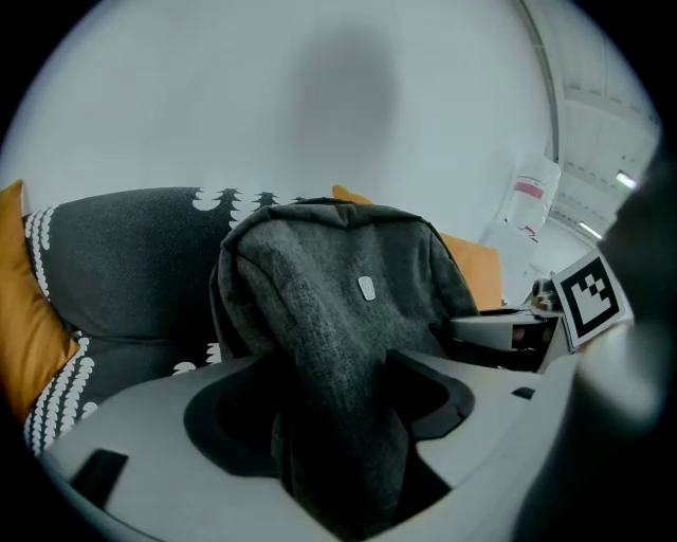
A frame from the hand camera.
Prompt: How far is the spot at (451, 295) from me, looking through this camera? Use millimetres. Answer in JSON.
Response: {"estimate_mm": 165}

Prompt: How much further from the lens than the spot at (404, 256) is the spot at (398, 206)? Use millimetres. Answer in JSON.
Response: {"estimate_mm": 264}

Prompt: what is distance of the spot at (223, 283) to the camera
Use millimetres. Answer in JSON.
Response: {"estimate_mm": 105}

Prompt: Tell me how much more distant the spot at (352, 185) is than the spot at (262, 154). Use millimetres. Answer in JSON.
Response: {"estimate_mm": 104}

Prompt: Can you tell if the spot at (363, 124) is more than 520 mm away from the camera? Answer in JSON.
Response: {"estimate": false}

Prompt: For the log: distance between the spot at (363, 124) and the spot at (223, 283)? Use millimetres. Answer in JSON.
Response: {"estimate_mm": 392}

